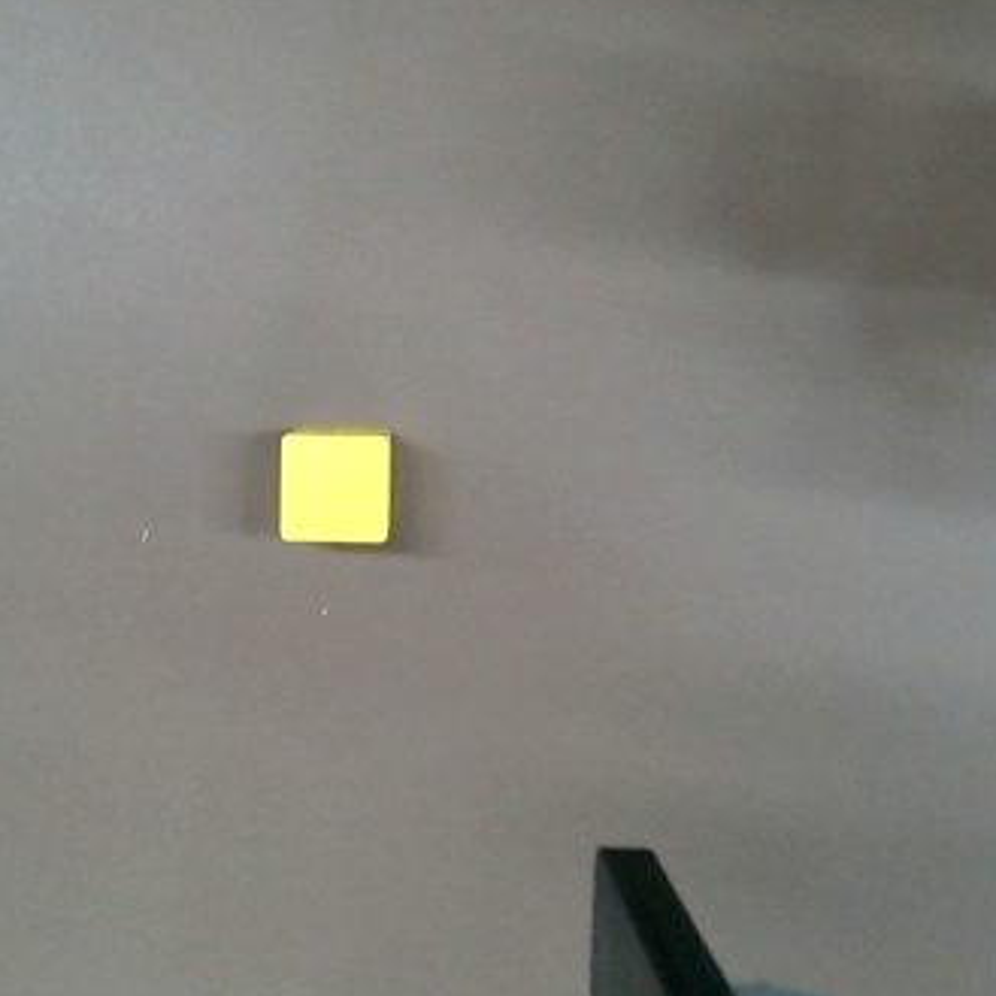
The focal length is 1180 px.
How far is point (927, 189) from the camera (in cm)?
55.6
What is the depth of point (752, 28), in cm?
55.5
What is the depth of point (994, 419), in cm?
56.3
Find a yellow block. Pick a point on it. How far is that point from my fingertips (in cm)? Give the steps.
Where the fingertips would meet: pixel (260, 876), depth ≈ 16.4 cm
Yellow block: pixel (334, 491), depth ≈ 53.4 cm
Forward = object depth - fingertip depth = 53.4 - 16.4 = 37.0 cm
Right of the fingertips ≈ 0.9 cm
Down from the fingertips ≈ -4.1 cm
Total distance = √(forward² + right² + down²) = √(37.0² + 0.9² + (-4.1)²) = 37.2 cm
